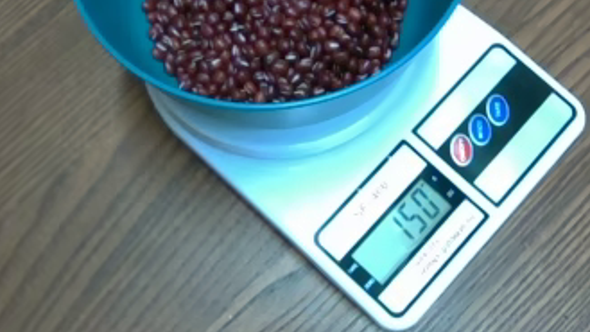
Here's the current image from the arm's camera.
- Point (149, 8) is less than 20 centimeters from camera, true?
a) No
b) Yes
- a
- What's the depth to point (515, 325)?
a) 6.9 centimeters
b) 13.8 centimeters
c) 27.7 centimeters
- c
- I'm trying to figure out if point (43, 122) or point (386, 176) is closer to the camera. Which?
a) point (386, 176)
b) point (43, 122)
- a
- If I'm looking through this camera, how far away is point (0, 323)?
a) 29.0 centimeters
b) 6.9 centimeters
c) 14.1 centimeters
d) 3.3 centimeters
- a
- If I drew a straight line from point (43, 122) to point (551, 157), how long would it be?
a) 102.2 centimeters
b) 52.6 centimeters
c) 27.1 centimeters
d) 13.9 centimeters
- c
